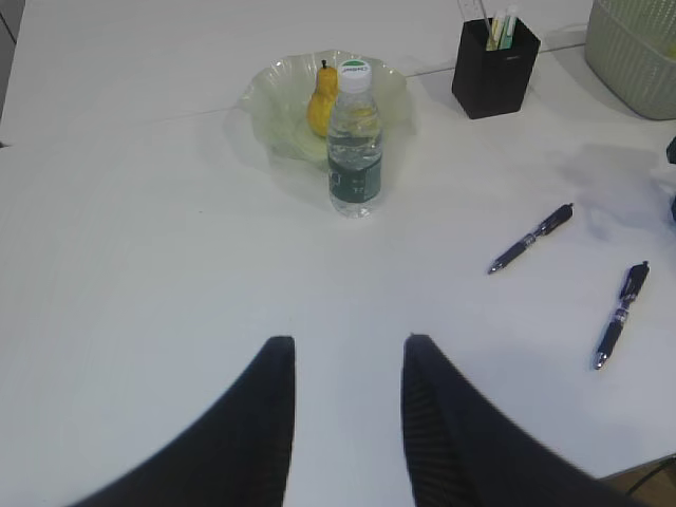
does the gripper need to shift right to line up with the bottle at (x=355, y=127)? Yes.
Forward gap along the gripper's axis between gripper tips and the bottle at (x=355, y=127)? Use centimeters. Looks like 41.4 cm.
